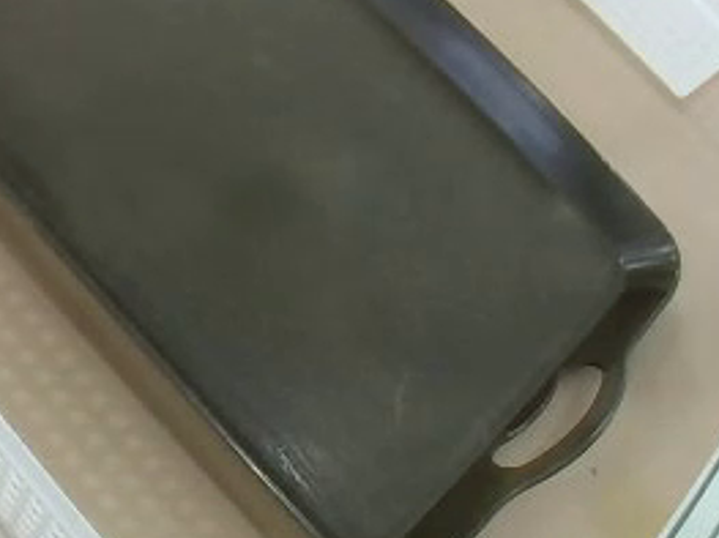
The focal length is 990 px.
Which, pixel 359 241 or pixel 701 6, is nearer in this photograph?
pixel 359 241

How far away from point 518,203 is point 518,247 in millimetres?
28

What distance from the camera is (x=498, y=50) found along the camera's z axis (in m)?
0.564

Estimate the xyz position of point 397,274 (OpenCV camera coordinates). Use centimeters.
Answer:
(2.0, 0.3, 50.3)

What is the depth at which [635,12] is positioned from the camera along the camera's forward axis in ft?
2.095

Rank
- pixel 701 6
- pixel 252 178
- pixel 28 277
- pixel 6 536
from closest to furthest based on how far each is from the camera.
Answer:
pixel 6 536, pixel 28 277, pixel 252 178, pixel 701 6

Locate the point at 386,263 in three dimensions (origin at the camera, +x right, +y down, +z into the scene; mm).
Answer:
(14, -3, 504)

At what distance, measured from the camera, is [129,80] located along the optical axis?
0.494 meters

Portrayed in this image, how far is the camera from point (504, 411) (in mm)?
493

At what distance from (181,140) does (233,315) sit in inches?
3.82

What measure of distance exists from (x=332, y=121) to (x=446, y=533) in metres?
0.226

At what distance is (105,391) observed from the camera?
1.388ft

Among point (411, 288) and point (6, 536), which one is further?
point (411, 288)

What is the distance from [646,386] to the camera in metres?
0.543

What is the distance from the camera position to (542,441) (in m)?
0.489

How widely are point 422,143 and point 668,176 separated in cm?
18.3

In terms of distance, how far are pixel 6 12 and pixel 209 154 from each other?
0.438 ft

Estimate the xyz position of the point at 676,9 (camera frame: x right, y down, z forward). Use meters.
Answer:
(0.210, -0.170, 0.614)

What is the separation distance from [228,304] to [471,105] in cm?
20.4

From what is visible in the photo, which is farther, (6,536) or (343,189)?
(343,189)

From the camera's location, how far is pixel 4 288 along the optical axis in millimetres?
425

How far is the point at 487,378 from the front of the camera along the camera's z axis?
498mm

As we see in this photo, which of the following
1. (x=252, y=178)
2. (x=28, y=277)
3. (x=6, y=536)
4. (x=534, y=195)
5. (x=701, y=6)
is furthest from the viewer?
(x=701, y=6)
